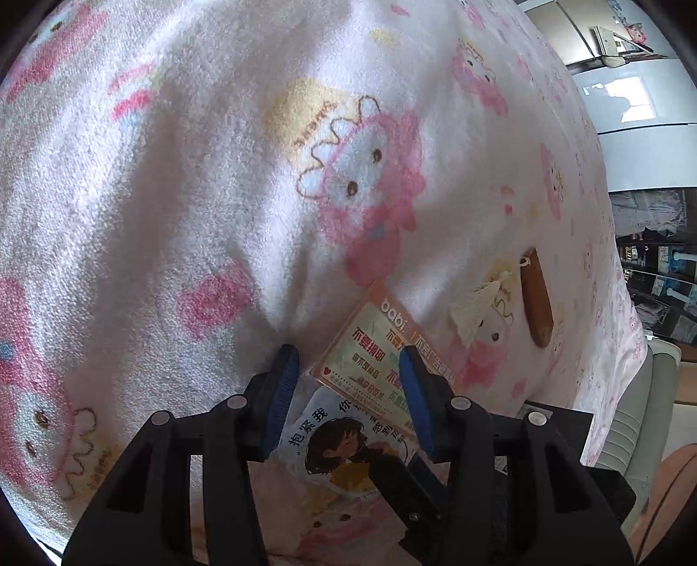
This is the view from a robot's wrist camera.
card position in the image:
(375,348)
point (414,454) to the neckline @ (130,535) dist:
No neckline in view
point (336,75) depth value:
9.7 centimeters
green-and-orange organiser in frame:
No
